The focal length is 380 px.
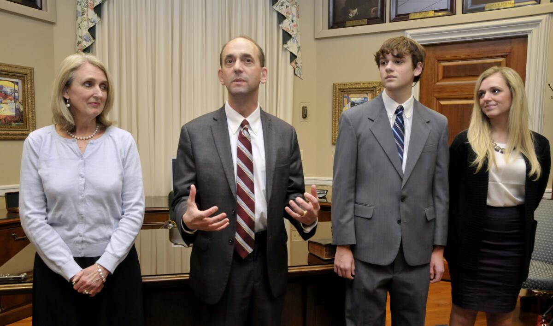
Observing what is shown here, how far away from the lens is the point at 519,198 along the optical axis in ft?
6.38

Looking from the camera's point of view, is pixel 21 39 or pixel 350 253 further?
pixel 21 39

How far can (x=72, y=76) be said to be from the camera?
5.04ft

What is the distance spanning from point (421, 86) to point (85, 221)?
3570 mm

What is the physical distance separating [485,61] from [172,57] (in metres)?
3.14

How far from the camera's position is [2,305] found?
2.95 meters

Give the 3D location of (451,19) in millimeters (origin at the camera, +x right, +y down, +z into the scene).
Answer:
(1705, -1398, 3738)

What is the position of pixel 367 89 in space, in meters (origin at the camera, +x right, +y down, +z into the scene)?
(0.99, -0.80, 4.20)

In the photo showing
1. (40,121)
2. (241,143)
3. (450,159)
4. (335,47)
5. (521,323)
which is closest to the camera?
(241,143)

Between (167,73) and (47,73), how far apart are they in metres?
1.12

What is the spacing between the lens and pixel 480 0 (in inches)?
143

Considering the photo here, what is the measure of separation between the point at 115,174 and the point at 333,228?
3.13ft

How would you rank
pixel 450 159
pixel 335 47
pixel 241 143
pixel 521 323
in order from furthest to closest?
pixel 335 47 > pixel 521 323 > pixel 450 159 > pixel 241 143

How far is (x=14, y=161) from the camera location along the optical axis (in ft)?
11.4

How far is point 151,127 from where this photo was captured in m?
4.02

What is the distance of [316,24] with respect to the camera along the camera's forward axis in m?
4.34

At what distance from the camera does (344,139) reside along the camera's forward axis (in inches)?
68.8

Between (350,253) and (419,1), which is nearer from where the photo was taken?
(350,253)

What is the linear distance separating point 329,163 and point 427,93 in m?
1.29

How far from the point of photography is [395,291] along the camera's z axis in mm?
1686

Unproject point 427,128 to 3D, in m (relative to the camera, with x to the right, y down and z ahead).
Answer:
(0.70, -0.16, 1.77)

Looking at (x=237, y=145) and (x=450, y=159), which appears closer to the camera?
(x=237, y=145)

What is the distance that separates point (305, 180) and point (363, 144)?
2838mm
